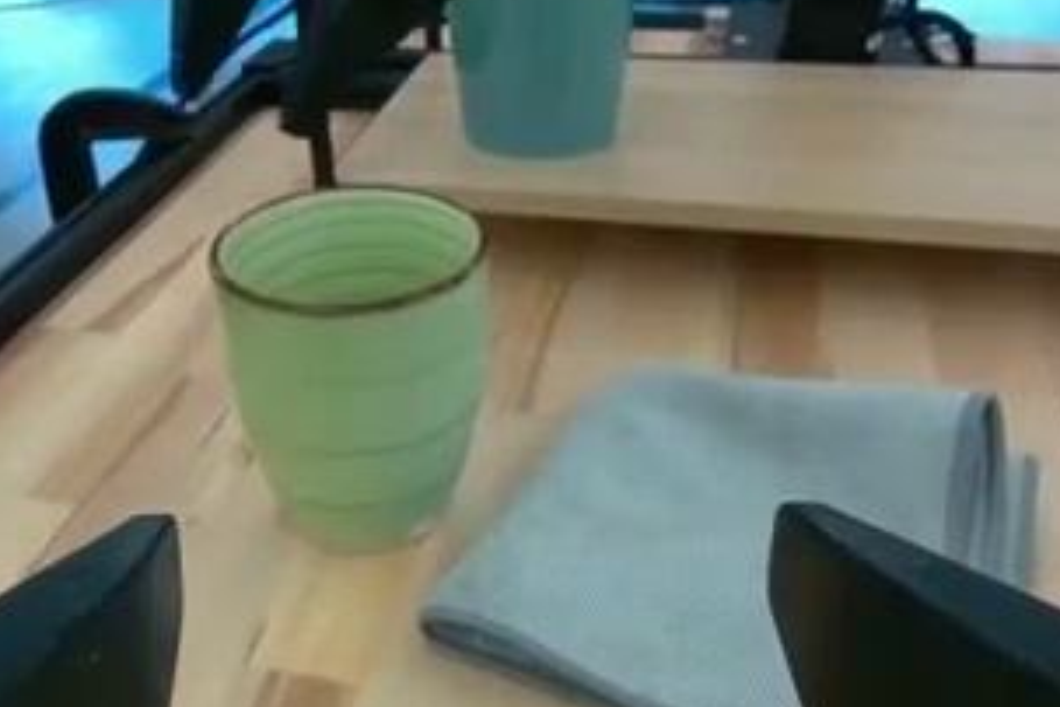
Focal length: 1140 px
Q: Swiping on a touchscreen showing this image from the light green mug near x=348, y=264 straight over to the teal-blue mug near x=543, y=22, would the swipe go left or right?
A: right
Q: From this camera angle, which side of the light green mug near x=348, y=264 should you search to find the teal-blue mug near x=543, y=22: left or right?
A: right
